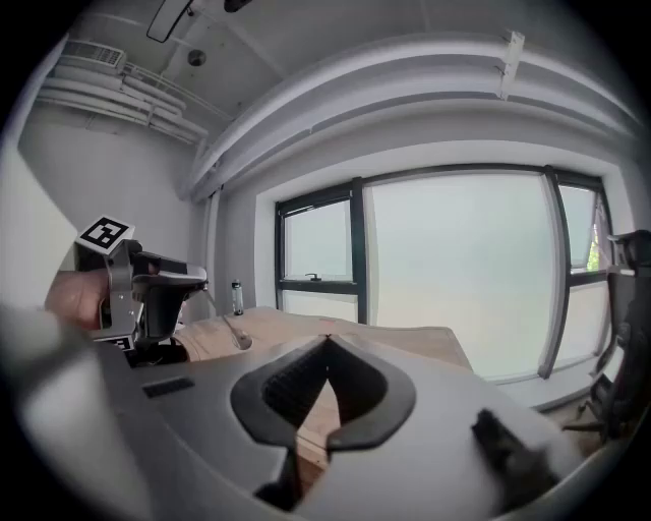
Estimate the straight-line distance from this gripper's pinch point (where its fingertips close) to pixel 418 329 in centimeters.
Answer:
80.2

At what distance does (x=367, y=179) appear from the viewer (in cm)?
118.4

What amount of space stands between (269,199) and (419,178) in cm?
147.0

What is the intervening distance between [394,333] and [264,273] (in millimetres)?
1271

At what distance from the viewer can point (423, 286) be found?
101.0cm

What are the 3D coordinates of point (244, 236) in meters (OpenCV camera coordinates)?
(-0.878, -0.239, 1.487)

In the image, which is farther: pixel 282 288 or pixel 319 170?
pixel 282 288

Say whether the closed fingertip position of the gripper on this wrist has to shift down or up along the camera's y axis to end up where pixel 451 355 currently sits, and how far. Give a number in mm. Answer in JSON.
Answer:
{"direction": "down", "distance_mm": 299}

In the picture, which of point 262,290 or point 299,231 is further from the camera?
point 299,231

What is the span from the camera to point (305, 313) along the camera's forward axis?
1497mm

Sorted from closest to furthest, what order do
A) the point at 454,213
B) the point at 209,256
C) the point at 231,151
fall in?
the point at 454,213, the point at 231,151, the point at 209,256

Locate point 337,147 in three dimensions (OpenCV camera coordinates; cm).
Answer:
(6.6, -83.8, 99.5)

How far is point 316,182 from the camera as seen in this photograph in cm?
126.7

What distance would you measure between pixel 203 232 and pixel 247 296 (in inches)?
42.30

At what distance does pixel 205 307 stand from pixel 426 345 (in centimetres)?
218.4

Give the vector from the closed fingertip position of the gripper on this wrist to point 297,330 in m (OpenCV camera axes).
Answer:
(-0.158, 0.328, 0.667)

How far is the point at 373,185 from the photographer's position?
1204mm

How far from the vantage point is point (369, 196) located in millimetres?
1226

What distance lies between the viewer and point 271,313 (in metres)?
1.051

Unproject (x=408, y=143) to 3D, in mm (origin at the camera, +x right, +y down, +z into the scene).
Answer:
(496, -715, 755)

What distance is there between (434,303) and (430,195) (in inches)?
31.69

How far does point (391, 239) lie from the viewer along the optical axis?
114.1 cm

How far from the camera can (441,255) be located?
0.953 meters

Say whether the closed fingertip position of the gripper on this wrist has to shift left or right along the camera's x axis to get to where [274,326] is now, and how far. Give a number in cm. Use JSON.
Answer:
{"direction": "left", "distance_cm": 30.8}

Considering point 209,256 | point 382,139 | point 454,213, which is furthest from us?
point 209,256

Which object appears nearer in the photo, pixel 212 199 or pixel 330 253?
pixel 330 253

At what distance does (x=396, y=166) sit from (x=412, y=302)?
1.034 metres
